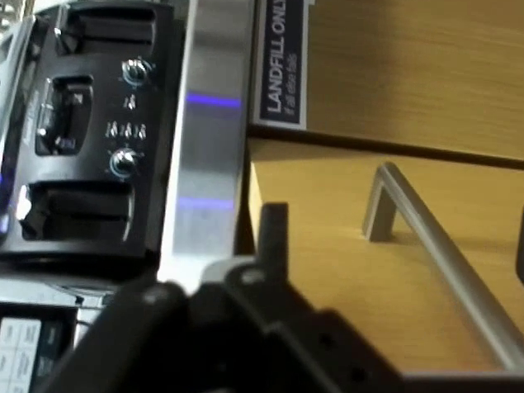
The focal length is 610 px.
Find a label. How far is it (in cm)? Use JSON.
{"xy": [286, 6], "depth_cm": 40.3}
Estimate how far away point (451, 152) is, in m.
0.394
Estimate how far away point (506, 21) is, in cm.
44.0
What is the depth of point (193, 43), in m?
0.352
